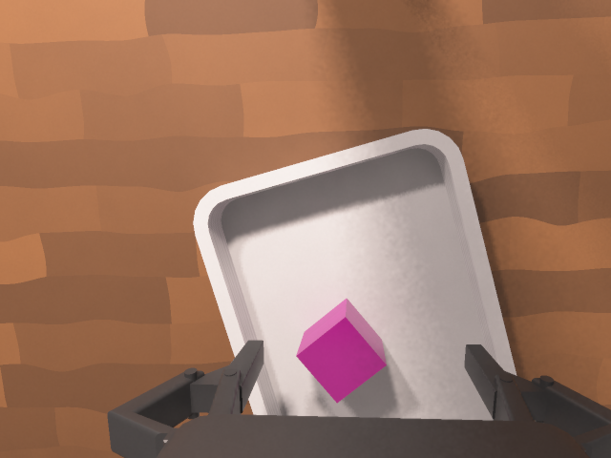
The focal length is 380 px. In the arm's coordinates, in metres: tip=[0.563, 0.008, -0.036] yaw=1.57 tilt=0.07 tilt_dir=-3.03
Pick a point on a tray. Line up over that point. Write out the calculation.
Tray: pixel (364, 256)
Spot straight below the gripper: (363, 348)
Gap right in the image: about 0.001 m
Gap up in the image: about 0.039 m
Image right, in the arm's axes = (cos(yaw), sin(yaw)) = (cos(1.57), sin(1.57)) = (0.001, 1.000)
Image up, in the arm's axes = (-sin(yaw), cos(yaw)) = (-1.000, 0.001)
Move = gap right * image right + gap up * image up = 0.001 * (0.001, 1.000) + 0.039 * (-1.000, 0.001) = (-0.039, 0.001) m
New position = tip + move = (0.563, 0.008) + (-0.039, 0.001) = (0.524, 0.009) m
Distance to move = sqrt((-0.039)^2 + 0.001^2) = 0.039 m
Lined up before moving (within 0.02 m)? 0.039 >= 0.02, so no
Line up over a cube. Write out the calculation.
Cube: pixel (342, 350)
Spot straight below the gripper: (363, 348)
Gap right in the image: about -0.010 m
Gap up in the image: about -0.002 m
Image right, in the arm's axes = (cos(yaw), sin(yaw)) = (cos(1.57), sin(1.57)) = (0.001, 1.000)
Image up, in the arm's axes = (-sin(yaw), cos(yaw)) = (-1.000, 0.001)
Move = gap right * image right + gap up * image up = -0.010 * (0.001, 1.000) + (-0.002) * (-1.000, 0.001) = (0.002, -0.010) m
New position = tip + move = (0.563, 0.008) + (0.002, -0.010) = (0.565, -0.002) m
Distance to move = sqrt(0.002^2 + (-0.010)^2) = 0.010 m
Lined up before moving (within 0.02 m)? 0.010 < 0.02, so yes
